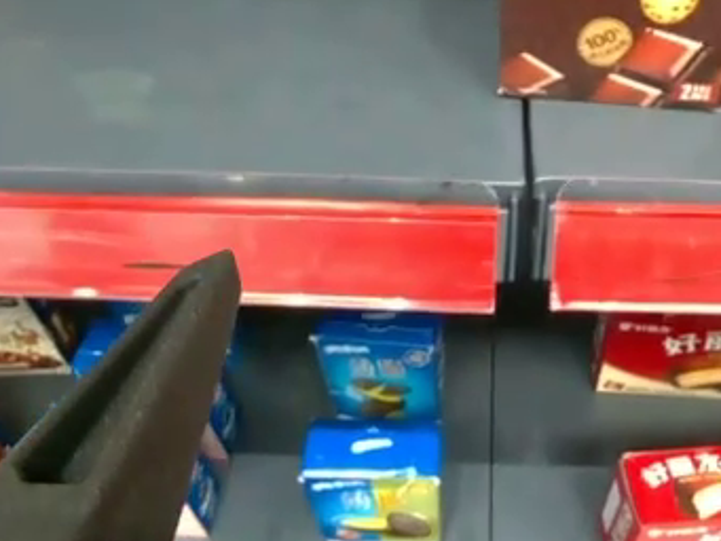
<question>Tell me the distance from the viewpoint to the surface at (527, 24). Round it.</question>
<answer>0.25 metres</answer>
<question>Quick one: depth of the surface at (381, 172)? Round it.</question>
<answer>0.26 metres</answer>
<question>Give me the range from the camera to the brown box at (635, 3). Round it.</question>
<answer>0.24 metres</answer>
